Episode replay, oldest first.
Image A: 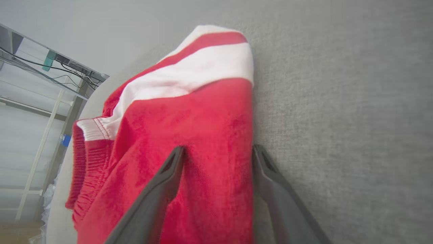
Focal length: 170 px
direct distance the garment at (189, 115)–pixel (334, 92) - 9 centimeters.
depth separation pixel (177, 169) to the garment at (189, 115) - 3 centimeters.
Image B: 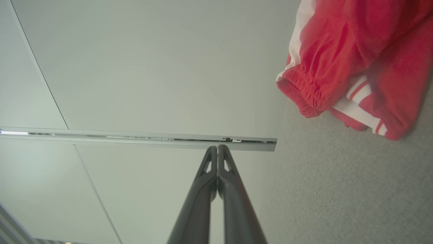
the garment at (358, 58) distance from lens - 13 centimeters.
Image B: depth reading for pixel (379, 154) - 14 centimeters.
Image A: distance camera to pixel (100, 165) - 14 centimeters.
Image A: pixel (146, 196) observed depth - 7 centimeters.
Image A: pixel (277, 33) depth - 14 centimeters.
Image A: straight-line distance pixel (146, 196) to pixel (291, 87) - 11 centimeters.
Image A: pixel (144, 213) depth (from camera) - 6 centimeters.
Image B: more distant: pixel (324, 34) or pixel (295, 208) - Pixel (295, 208).
